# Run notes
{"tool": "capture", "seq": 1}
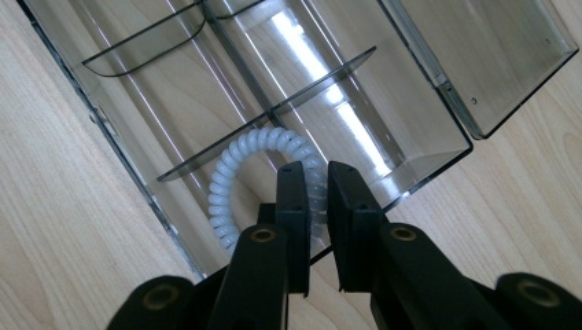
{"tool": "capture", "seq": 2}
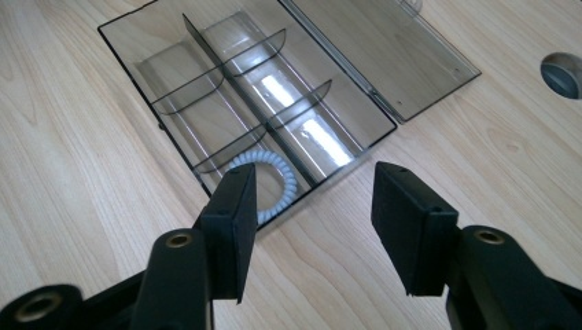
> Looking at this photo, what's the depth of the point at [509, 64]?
27.2 cm
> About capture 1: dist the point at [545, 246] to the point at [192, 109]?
22.1 cm
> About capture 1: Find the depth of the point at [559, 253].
18.0 cm
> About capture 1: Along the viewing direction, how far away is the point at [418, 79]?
17.3 cm
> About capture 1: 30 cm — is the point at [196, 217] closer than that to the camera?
yes
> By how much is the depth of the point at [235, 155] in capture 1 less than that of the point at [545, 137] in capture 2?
13.9 cm
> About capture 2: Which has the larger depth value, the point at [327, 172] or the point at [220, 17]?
the point at [220, 17]
